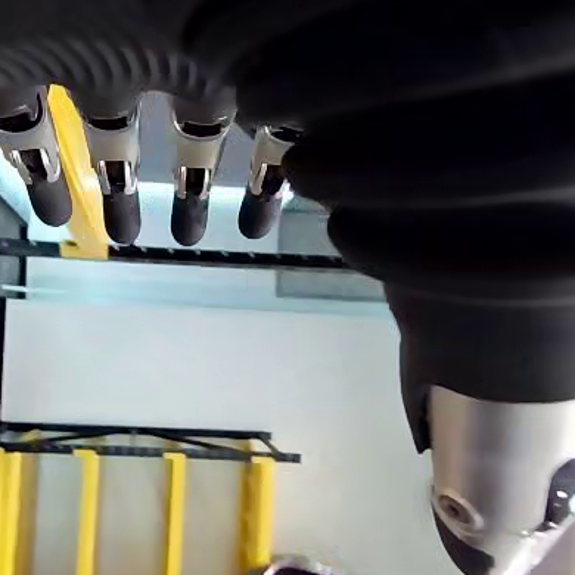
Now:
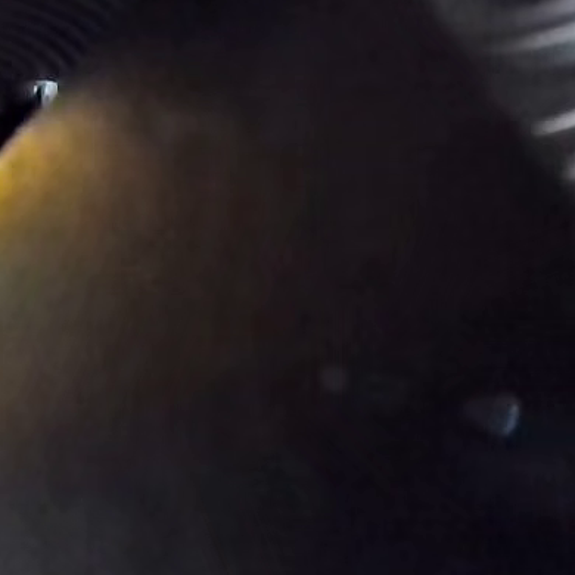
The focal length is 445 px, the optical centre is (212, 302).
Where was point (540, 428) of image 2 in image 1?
out of view
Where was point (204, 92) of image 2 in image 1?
out of view
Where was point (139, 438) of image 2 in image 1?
out of view
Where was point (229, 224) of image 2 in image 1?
out of view
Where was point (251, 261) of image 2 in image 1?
out of view
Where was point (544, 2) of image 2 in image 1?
out of view
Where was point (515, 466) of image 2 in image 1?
out of view
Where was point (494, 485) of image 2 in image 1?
out of view
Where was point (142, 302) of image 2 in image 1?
out of view
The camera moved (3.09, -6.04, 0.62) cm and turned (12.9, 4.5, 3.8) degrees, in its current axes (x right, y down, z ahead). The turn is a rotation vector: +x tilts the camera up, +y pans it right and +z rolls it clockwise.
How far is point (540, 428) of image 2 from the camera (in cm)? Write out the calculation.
In image 1: out of view, so can't triangulate
Estimated depth ≈ 5.1 cm
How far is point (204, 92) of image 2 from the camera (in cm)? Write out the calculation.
In image 1: out of view, so can't triangulate
Estimated depth ≈ 6.4 cm
